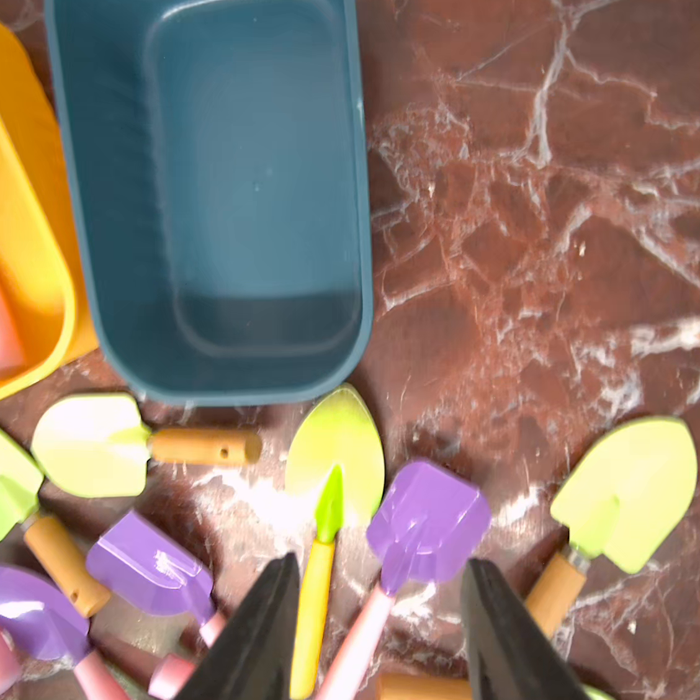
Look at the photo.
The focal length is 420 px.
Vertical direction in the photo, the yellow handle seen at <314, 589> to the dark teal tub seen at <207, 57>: up.
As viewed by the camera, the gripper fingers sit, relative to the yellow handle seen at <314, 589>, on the right.
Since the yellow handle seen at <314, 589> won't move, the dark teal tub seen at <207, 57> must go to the right in the image to meet it.
